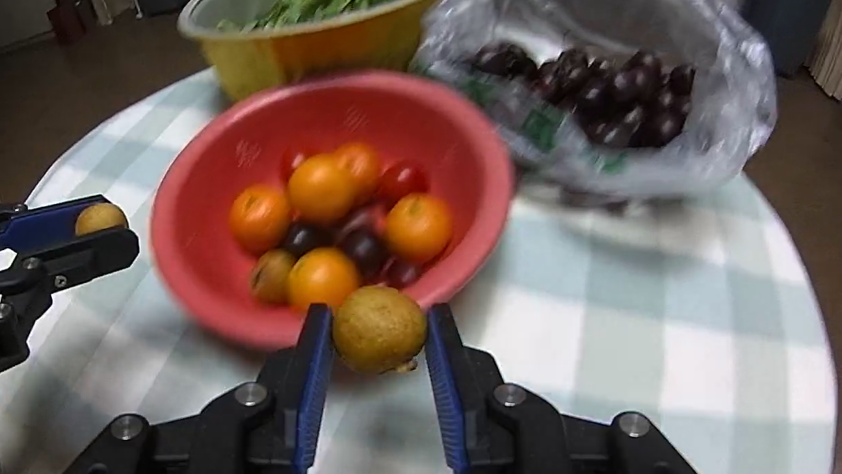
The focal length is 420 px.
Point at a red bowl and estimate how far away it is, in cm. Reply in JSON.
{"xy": [404, 116], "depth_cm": 27.2}
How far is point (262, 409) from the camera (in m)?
0.076
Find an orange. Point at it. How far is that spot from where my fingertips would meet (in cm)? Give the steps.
Where the fingertips would meet: at (381, 325), depth ≈ 12.9 cm
Orange: at (419, 221), depth ≈ 22.5 cm
Ahead = object depth - fingertip depth = 22.5 - 12.9 = 9.6 cm
Right of the fingertips ≈ 2.1 cm
Down from the fingertips ≈ -3.0 cm
Total distance = sqrt(ahead^2 + right^2 + down^2) = sqrt(9.6^2 + 2.1^2 + (-3.0)^2) = 10.3 cm
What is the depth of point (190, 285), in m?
0.178
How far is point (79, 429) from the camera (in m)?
0.179
